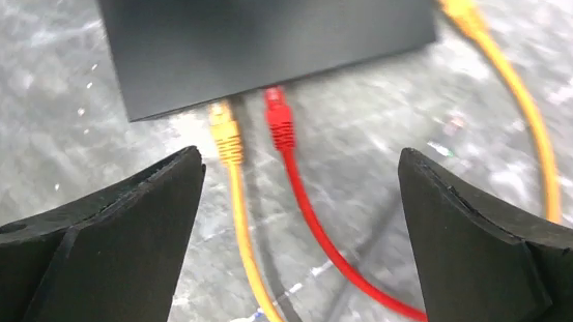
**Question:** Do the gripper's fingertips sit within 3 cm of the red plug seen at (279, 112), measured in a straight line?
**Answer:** No

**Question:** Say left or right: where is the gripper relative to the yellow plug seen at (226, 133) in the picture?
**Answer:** right

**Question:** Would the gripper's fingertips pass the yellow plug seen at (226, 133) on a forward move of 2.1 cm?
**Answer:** No

